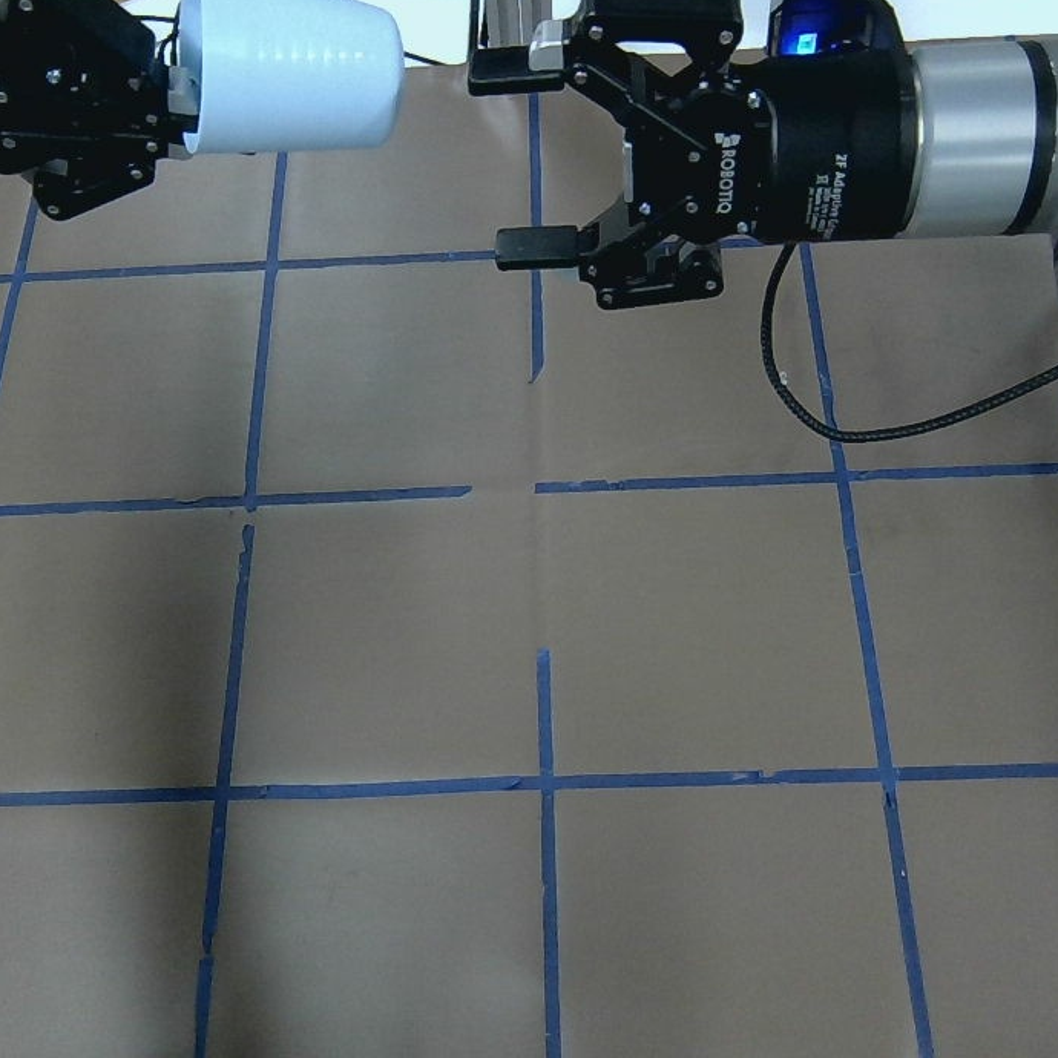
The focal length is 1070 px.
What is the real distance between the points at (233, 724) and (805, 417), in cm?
52.3
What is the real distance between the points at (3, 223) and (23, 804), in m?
0.557
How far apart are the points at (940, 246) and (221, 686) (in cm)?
72.2
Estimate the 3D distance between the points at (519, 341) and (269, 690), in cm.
36.6
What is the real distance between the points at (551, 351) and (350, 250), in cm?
21.7
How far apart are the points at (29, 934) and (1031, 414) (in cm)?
86.9
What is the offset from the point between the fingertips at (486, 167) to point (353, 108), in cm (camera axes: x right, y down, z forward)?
-5.5, -2.0, -1.4
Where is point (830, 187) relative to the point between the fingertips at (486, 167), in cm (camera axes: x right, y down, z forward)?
13.5, 2.1, -4.3
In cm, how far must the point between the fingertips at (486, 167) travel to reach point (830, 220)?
14.6
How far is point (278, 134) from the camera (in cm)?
44.1
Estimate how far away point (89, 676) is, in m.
0.836
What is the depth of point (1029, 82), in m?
0.402
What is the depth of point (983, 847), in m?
0.747
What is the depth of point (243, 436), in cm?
91.7
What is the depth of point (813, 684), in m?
0.803
